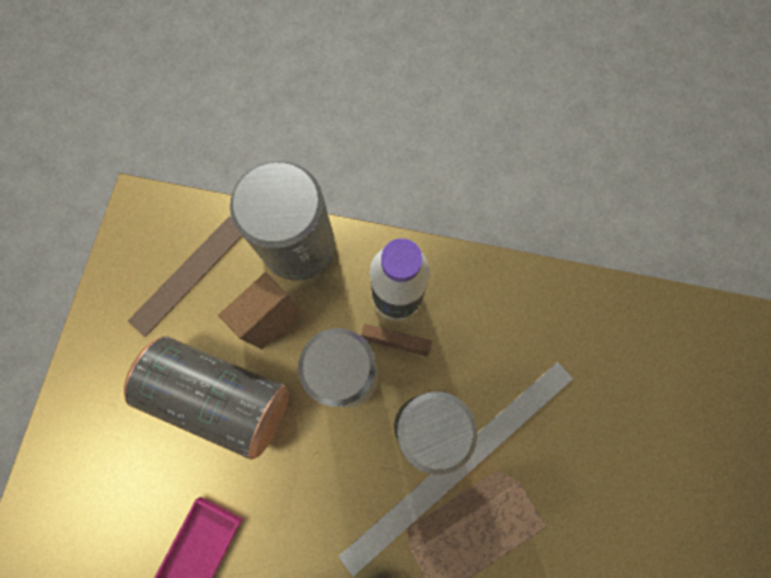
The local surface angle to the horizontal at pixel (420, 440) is 0 deg.
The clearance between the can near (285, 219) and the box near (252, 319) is 0.5 in.
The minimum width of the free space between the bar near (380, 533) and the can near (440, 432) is 0.4 in.
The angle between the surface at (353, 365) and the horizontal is 0 deg.
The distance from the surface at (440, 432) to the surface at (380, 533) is 6.4 in.
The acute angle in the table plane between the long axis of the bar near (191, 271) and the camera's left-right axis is 50 deg.
